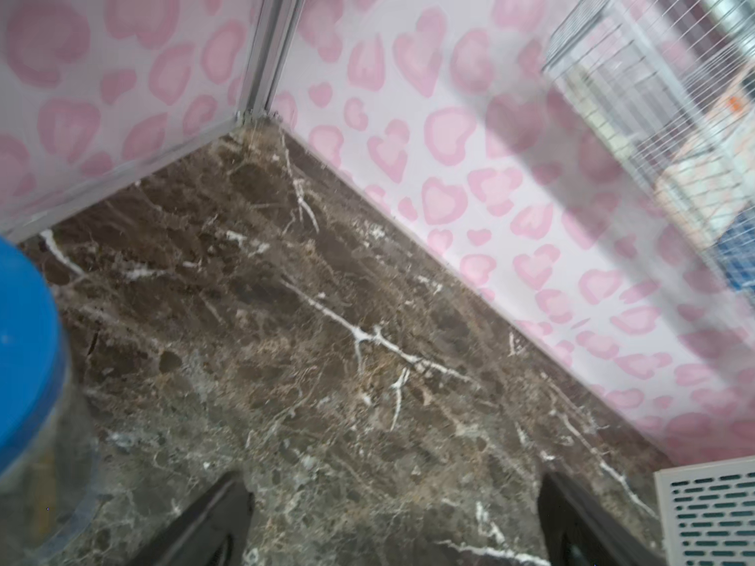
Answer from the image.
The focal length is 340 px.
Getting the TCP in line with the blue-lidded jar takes 80 millimetres left and 32 millimetres up.
